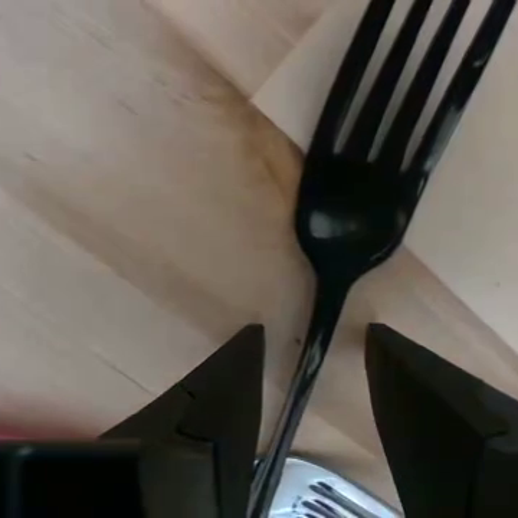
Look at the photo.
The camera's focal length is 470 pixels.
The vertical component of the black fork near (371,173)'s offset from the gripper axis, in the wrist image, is 1.6 inches up.
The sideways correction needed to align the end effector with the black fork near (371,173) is 0.3 inches to the right.
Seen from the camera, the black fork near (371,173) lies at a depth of 3.4 inches.
